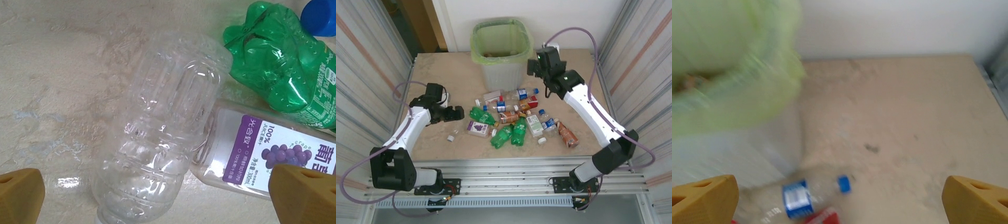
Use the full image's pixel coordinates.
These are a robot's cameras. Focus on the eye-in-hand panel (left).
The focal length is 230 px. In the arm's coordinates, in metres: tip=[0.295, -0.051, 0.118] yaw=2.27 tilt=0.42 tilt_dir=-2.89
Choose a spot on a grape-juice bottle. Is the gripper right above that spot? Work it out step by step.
Grape-juice bottle: pixel (261, 153)
Going straight down, the gripper lands at: (135, 135)
Gap right in the picture ≈ 0.096 m
Gap up in the picture ≈ -0.018 m
Picture right, in the arm's axes = (cos(yaw), sin(yaw)) = (cos(2.27), sin(2.27)) = (-0.644, 0.765)
Picture up, in the arm's axes = (-sin(yaw), cos(yaw)) = (-0.765, -0.644)
Move = gap right × picture right + gap up × picture up = 0.096 × (-0.644, 0.765) + (-0.018) × (-0.765, -0.644) = (-0.048, 0.085) m
New position = tip + move = (0.295, -0.051) + (-0.048, 0.085) = (0.247, 0.034) m
Length of the move = √((-0.048)² + 0.085²) = 0.098 m
Lined up (within 0.02 m)? 0.098 ≥ 0.02, so no
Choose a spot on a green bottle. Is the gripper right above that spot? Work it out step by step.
Green bottle: pixel (284, 75)
Going straight down, the gripper lands at: (135, 135)
Gap right in the picture ≈ 0.106 m
Gap up in the picture ≈ 0.040 m
Picture right, in the arm's axes = (cos(yaw), sin(yaw)) = (cos(2.27), sin(2.27)) = (-0.644, 0.765)
Picture up, in the arm's axes = (-sin(yaw), cos(yaw)) = (-0.765, -0.644)
Move = gap right × picture right + gap up × picture up = 0.106 × (-0.644, 0.765) + 0.040 × (-0.765, -0.644) = (-0.099, 0.055) m
New position = tip + move = (0.295, -0.051) + (-0.099, 0.055) = (0.196, 0.004) m
Length of the move = √((-0.099)² + 0.055²) = 0.113 m
Lined up (within 0.02 m)? 0.113 ≥ 0.02, so no
